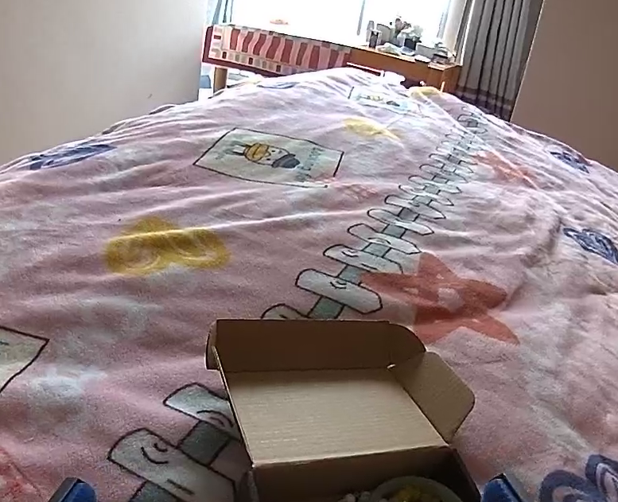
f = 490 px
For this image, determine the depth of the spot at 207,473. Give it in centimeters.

I'd say 27.9 cm.

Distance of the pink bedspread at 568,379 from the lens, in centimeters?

Roughly 42.3 cm from the viewpoint.

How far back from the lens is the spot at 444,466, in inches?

Roughly 12.0 in from the viewpoint.

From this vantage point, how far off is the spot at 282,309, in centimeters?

Looks like 44.0 cm.

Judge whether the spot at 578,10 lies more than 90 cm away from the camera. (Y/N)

Y

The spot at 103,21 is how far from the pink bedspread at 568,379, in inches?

Close to 70.8 in.

